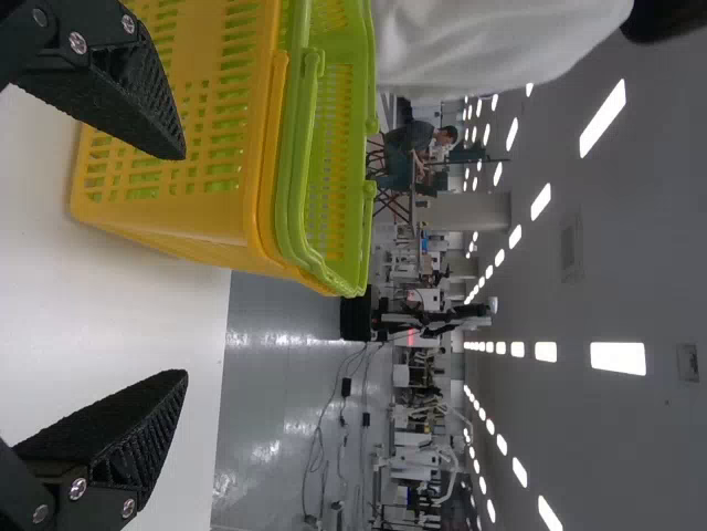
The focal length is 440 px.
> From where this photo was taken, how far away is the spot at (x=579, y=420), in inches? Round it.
198 in
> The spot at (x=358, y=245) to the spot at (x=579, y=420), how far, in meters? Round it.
5.51 m
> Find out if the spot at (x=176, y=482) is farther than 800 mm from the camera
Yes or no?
no
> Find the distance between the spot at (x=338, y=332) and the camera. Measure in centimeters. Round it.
447 cm
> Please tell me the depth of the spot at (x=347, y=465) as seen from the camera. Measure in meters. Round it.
4.96 m
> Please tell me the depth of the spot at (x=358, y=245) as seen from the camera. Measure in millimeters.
518 mm
